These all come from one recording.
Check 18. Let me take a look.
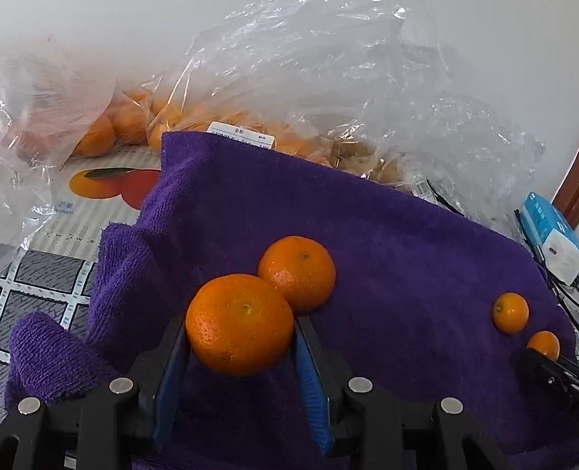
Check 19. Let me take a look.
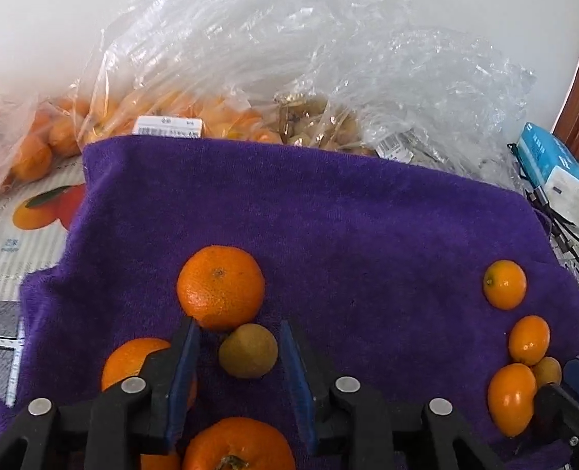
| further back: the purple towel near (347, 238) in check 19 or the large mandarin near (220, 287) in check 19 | the purple towel |
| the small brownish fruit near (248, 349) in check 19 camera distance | 12.7 cm |
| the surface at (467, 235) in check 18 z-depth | 25.2 cm |
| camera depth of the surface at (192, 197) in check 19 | 18.8 cm |
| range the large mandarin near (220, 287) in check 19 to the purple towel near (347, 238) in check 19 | 9.7 cm |
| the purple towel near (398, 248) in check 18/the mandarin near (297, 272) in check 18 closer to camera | the mandarin |
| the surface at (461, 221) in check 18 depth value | 25.0 cm |
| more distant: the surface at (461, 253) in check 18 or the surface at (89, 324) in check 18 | the surface at (461, 253) in check 18 |
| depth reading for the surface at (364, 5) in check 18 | 19.2 cm |
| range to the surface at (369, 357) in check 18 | 15.8 cm |
